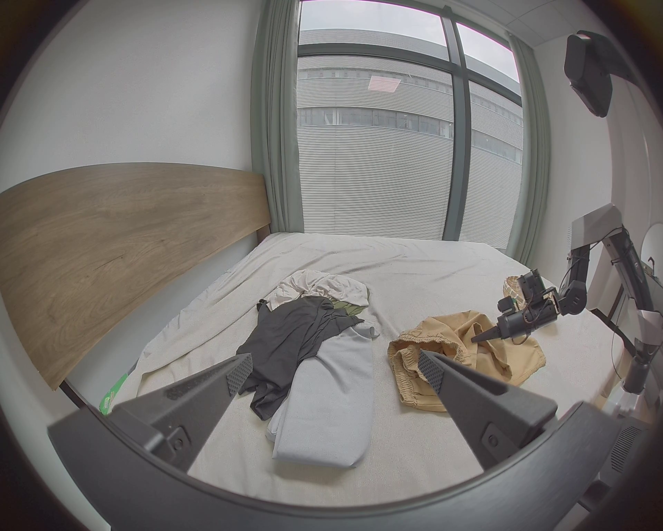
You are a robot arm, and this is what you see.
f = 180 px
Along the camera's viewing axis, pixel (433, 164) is 1.3 metres out.
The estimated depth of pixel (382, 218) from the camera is 1.4 metres.
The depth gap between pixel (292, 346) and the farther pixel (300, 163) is 0.9 metres.
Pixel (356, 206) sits 1.4 metres from the camera.
